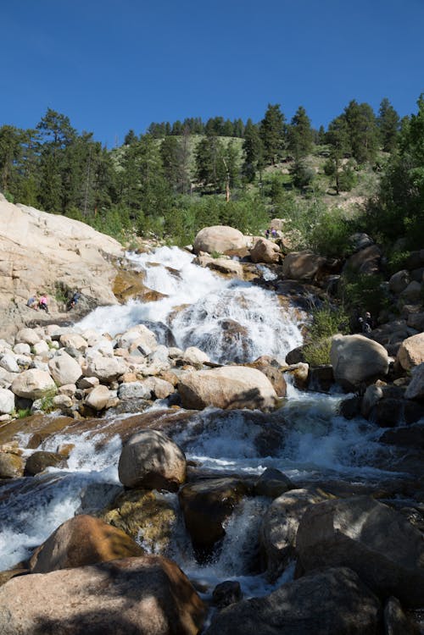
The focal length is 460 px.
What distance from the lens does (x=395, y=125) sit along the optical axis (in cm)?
6069

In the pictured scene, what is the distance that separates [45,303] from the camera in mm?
15219

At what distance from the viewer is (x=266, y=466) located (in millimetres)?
7031

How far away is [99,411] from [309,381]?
489 centimetres

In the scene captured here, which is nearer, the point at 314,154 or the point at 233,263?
the point at 233,263

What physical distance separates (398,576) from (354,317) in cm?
1173

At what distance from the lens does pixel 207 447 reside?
8086 millimetres

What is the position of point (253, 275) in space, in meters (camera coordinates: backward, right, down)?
(-20.00, 1.78, -1.82)

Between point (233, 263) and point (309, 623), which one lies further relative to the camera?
point (233, 263)

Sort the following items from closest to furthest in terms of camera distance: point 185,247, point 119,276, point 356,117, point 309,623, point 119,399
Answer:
point 309,623
point 119,399
point 119,276
point 185,247
point 356,117

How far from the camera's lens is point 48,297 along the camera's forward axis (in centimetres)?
1579

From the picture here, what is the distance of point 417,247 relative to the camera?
15828mm

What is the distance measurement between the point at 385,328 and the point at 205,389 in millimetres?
6008

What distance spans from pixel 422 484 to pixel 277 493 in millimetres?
1998

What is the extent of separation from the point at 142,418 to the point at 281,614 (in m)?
6.54

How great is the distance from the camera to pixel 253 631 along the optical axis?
2.69m

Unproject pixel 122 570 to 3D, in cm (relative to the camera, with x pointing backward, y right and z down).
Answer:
(-332, -64, 182)

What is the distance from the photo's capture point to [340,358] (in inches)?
402

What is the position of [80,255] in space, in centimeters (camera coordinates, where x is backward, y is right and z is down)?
(-1772, -506, -239)

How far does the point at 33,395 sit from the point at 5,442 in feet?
5.30

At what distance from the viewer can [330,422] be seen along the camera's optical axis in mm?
8695

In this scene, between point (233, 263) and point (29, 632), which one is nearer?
point (29, 632)

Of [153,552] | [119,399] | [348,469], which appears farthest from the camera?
[119,399]
